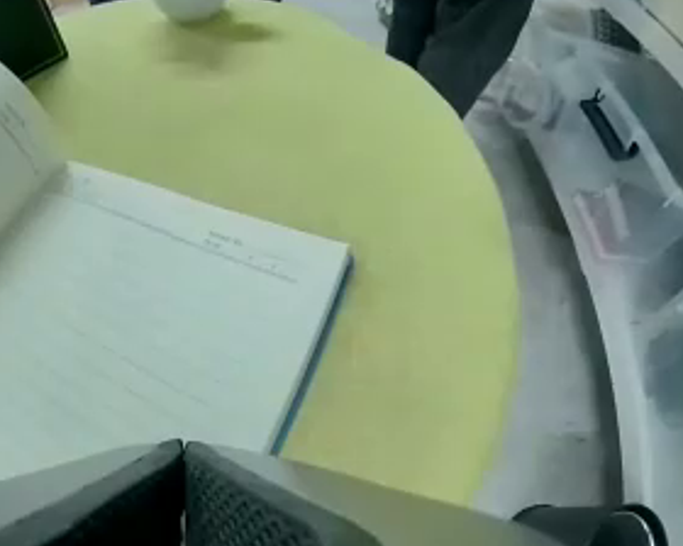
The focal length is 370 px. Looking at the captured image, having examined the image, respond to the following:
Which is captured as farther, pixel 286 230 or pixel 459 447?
pixel 286 230

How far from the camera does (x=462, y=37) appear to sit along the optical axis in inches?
31.46

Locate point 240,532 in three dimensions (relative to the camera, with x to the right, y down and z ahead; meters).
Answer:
(-0.018, 0.057, 0.069)

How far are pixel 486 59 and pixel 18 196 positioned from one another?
95.3 centimetres

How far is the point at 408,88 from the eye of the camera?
22.1cm

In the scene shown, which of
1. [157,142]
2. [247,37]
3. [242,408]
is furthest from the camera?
[247,37]

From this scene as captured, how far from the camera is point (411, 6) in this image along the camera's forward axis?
0.884 meters

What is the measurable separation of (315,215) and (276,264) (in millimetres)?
31

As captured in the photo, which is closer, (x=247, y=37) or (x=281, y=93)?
(x=281, y=93)

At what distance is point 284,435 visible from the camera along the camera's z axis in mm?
116

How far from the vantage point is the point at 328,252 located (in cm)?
15.0

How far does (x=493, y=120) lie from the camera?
4.397 feet

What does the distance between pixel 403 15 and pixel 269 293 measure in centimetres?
105.9

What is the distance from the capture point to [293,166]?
17.4 centimetres

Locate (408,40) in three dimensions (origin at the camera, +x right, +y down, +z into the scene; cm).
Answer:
(21.9, -61.7, 95.7)

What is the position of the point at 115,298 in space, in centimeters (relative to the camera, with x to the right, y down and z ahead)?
(-8.6, 1.1, 12.4)

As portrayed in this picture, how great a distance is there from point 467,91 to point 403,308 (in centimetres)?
92.2

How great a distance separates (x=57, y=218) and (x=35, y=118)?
0.053 m

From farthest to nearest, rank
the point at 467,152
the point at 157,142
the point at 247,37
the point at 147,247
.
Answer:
the point at 247,37, the point at 467,152, the point at 157,142, the point at 147,247

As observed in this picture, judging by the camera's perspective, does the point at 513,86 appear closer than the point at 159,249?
No

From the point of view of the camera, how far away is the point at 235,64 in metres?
0.214

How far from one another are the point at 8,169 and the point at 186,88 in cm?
11.9

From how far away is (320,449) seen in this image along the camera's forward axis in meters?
0.116
